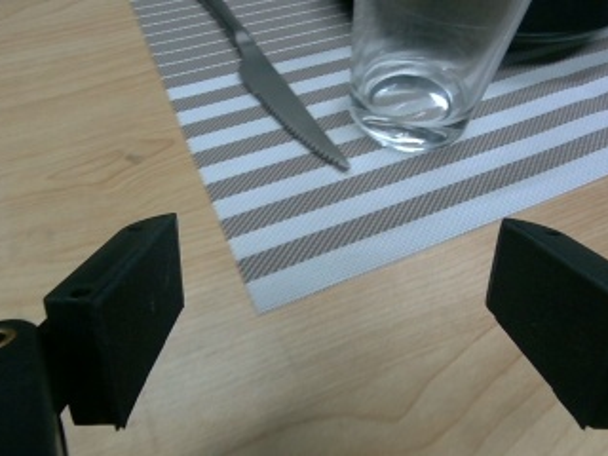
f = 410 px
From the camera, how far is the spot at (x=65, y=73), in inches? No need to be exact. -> around 10 in
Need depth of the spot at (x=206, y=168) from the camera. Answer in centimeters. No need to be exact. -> around 20 cm
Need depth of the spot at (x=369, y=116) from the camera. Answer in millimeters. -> around 217 mm
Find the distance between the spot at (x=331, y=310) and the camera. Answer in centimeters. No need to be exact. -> around 16 cm
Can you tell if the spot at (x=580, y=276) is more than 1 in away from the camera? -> yes
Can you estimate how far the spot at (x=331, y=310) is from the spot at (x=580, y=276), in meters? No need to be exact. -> around 0.10 m
